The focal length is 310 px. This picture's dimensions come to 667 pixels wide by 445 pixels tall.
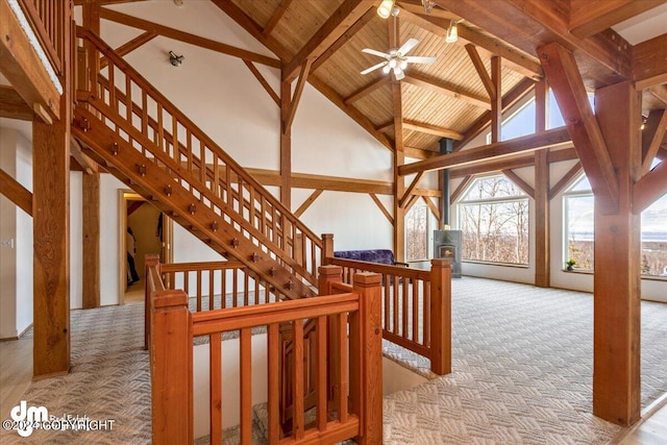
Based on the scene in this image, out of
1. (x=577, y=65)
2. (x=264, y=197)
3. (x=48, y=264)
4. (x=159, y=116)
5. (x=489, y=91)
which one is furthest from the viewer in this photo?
(x=489, y=91)

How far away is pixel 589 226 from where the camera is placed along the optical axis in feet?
20.8

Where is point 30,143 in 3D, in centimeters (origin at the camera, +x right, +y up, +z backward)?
(-367, 96, -381)

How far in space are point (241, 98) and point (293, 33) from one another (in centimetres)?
157

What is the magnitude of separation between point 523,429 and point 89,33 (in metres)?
4.99

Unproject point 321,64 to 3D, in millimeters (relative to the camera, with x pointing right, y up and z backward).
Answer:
(-235, 3108, -6164)

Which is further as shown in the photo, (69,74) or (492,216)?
(492,216)

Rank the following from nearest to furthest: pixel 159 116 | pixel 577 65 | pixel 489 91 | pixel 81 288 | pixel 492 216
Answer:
pixel 577 65, pixel 159 116, pixel 81 288, pixel 489 91, pixel 492 216

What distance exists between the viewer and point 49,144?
7.88ft

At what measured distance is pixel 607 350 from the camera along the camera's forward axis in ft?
6.64

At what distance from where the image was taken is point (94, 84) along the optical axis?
3.18m

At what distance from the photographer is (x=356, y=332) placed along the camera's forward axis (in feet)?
5.68

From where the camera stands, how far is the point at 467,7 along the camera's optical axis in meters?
1.25

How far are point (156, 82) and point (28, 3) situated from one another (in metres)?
4.16

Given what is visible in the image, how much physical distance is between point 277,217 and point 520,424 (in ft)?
11.3

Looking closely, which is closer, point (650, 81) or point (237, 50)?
point (650, 81)

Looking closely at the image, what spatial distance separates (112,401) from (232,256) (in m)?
1.72

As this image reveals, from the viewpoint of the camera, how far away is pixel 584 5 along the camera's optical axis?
147cm

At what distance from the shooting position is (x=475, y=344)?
339cm

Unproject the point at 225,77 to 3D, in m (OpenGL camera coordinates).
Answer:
(-2.06, 2.76, -5.99)

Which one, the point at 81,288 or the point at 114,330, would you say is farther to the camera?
the point at 81,288

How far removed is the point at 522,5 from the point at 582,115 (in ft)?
2.86

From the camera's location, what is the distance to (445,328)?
266 centimetres
